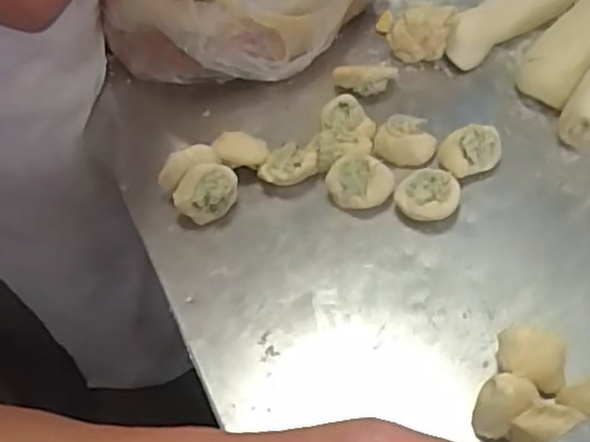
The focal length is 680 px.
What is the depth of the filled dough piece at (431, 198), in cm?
57.1
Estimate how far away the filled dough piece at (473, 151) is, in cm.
59.5
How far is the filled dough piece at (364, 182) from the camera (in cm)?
57.9
